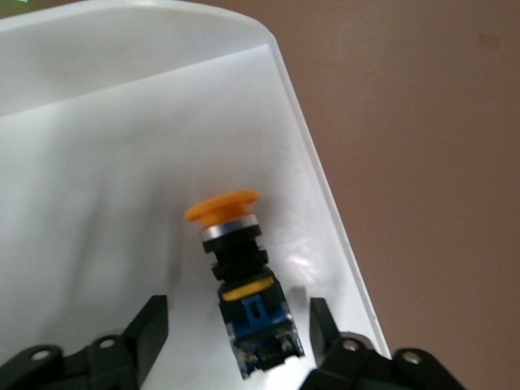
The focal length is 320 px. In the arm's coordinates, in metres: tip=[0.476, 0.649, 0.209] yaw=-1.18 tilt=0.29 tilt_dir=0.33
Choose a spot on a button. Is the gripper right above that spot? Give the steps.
Button: pixel (240, 276)
Where the gripper would land: (241, 310)
Offset right in the picture: about 0.000 m
Offset up in the picture: about 0.019 m
Picture right, in the arm's axes = (cos(yaw), sin(yaw)) = (cos(-1.18), sin(-1.18)) = (0.381, -0.925)
Picture up, in the arm's axes = (-sin(yaw), cos(yaw)) = (0.925, 0.381)
Move = offset right * picture right + offset up * picture up = 0.000 * (0.381, -0.925) + 0.019 * (0.925, 0.381) = (0.018, 0.007) m
New position = tip + move = (0.476, 0.649) + (0.018, 0.007) = (0.494, 0.656) m
Length of the move = sqrt(0.018^2 + 0.007^2) = 0.019 m
Lined up (within 0.02 m)? 0.019 < 0.02, so yes
